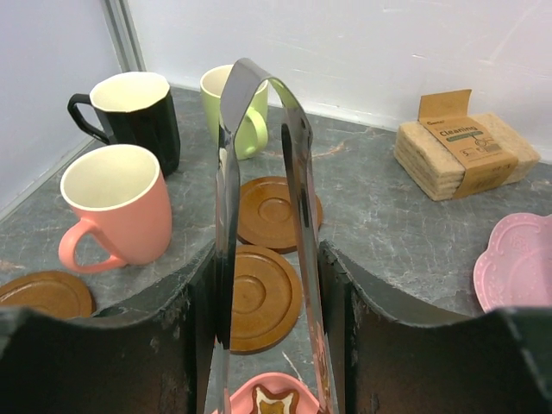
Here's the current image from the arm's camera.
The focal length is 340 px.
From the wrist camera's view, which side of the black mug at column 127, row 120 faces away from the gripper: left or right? left
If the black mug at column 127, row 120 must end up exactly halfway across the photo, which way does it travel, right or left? right
